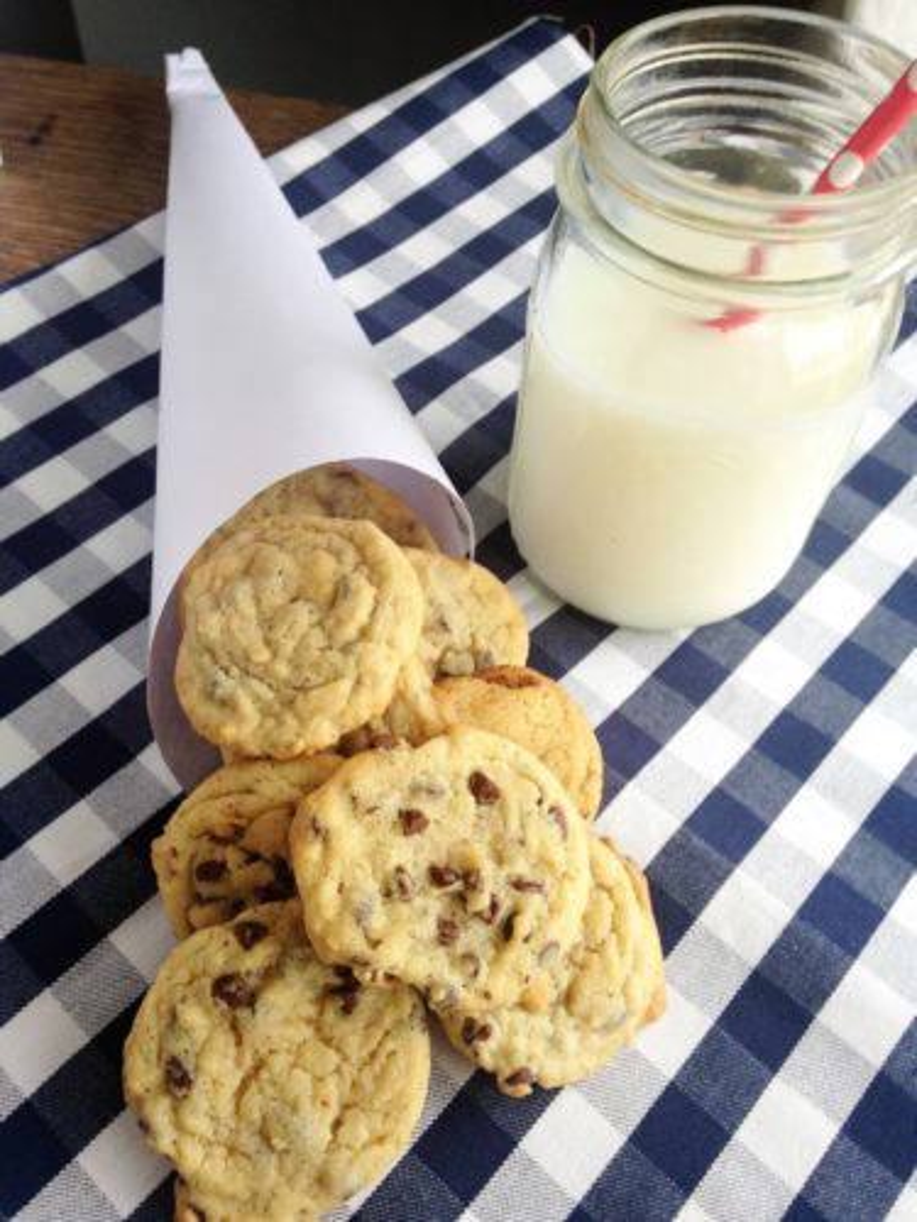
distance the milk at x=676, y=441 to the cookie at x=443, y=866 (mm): 117
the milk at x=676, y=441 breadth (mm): 94
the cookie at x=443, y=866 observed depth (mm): 409
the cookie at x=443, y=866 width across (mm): 63
